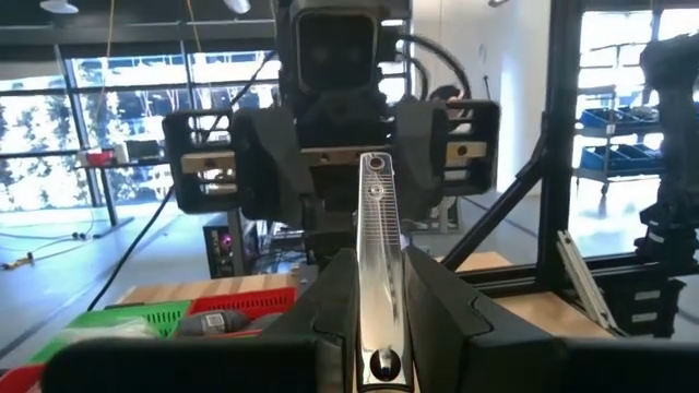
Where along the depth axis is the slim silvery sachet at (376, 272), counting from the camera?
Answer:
0.3 feet
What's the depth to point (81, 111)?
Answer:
13.4 feet
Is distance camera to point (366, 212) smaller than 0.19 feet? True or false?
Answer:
false
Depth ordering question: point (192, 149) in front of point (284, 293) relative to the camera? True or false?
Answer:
true
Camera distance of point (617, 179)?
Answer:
12.4 feet
